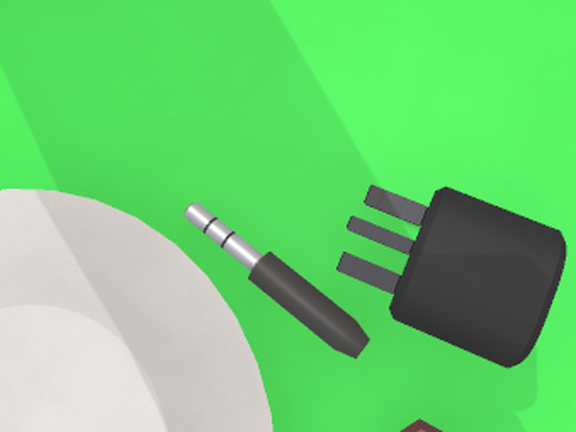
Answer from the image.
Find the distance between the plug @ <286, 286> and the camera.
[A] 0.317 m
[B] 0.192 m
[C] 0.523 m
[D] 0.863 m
[B] 0.192 m
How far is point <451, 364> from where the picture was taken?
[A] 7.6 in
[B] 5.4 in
[A] 7.6 in
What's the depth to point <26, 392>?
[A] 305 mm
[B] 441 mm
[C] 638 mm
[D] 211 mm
[D] 211 mm
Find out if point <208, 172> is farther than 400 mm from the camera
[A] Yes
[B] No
[B] No
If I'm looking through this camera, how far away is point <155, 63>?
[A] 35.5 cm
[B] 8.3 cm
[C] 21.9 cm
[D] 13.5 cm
[C] 21.9 cm
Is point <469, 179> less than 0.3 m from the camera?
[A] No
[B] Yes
[B] Yes
